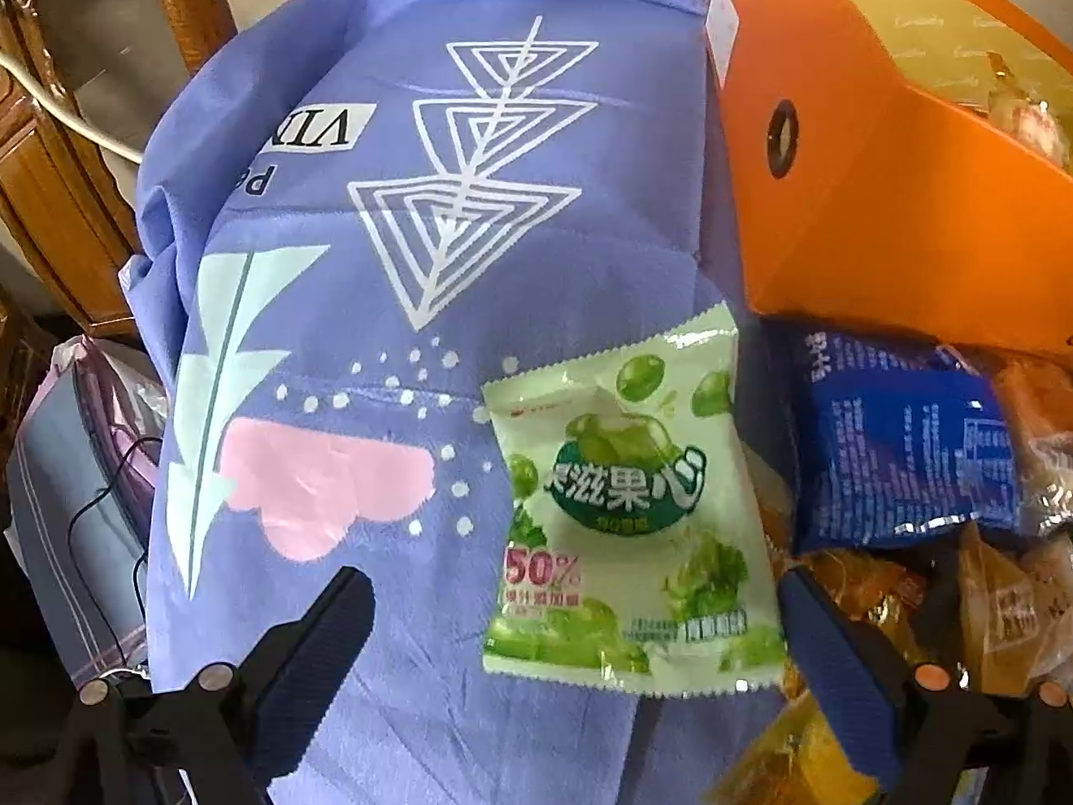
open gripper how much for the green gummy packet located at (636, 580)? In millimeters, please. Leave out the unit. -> 69
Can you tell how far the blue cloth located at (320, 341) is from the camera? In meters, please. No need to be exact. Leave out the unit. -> 0.17
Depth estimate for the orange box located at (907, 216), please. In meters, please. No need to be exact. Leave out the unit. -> 0.10
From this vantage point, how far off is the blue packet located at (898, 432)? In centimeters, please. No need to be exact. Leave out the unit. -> 13
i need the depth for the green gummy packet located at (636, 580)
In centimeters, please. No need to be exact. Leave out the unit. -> 13
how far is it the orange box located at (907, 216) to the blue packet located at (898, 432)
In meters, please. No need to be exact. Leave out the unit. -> 0.07
